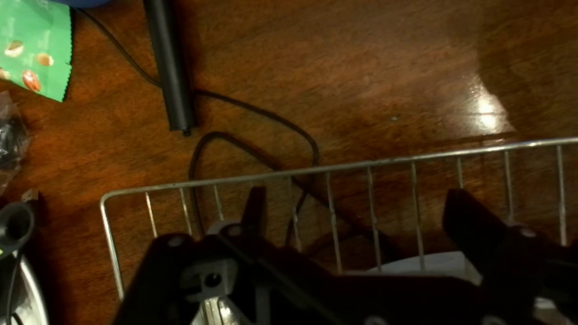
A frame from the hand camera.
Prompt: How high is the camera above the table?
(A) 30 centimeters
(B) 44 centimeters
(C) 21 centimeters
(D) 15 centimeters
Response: (C)

